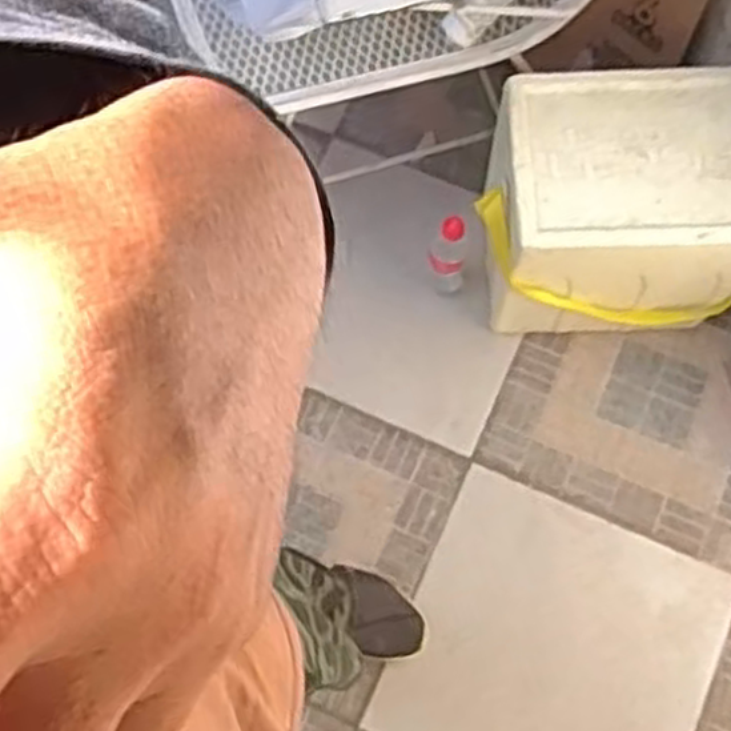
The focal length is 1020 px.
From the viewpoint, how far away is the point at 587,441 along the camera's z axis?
1588 mm

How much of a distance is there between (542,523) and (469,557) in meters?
0.121

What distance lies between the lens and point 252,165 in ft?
0.555

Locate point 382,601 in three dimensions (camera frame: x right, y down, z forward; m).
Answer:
(0.022, 0.331, 1.444)

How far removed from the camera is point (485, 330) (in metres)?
1.643

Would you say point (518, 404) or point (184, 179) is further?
point (518, 404)

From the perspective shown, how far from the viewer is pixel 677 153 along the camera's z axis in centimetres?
133.7

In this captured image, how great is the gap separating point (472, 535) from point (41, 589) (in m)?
1.456

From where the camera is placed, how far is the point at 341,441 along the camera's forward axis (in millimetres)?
1585

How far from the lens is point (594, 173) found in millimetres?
1322

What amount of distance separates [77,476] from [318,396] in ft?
4.875

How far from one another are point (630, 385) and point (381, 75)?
615mm

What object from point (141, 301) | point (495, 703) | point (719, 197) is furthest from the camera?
point (495, 703)

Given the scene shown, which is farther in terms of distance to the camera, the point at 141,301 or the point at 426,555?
the point at 426,555

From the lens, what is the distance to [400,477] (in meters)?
1.570

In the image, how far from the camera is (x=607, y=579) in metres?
1.518

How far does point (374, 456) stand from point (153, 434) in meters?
1.456

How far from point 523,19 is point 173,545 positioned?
1352mm

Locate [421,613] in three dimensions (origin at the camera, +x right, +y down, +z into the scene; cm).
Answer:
(7.6, 35.2, 146.6)

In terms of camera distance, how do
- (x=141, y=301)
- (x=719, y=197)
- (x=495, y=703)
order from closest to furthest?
(x=141, y=301), (x=719, y=197), (x=495, y=703)

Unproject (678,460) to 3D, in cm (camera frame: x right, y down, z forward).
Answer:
(46.6, 14.2, 158.2)

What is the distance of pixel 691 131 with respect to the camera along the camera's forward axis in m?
1.349

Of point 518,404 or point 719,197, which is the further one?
point 518,404
